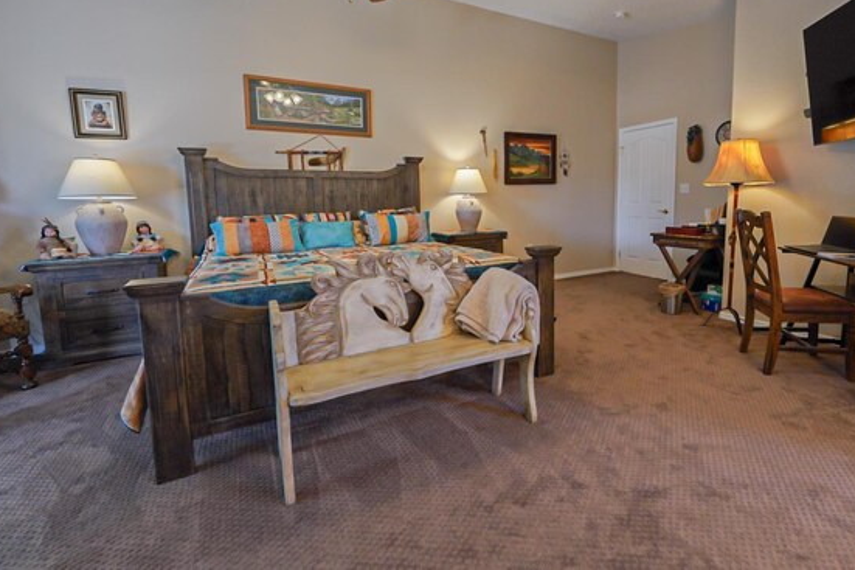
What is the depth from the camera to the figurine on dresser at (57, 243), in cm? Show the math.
Edges: (46, 217), (46, 258)
Physical size parallel to the image plane ≈ 27.9 cm
Size in pixels = 258 - 217 = 41 px
Focal length ≈ 430 px
Depth = focal length × physical size / size in pixels = 430 × 27.9 / 41 = 292.6 cm
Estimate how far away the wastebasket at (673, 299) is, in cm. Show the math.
Edges: (671, 281), (671, 314)
Physical size parallel to the image plane ≈ 31.3 cm
Size in pixels = 314 - 281 = 33 px
Depth = focal length × physical size / size in pixels = 430 × 31.3 / 33 = 407.8 cm
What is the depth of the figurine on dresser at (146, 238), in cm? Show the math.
Edges: (144, 220), (144, 252)
Physical size parallel to the image plane ≈ 24.6 cm
Size in pixels = 252 - 220 = 32 px
Depth = focal length × physical size / size in pixels = 430 × 24.6 / 32 = 330.6 cm
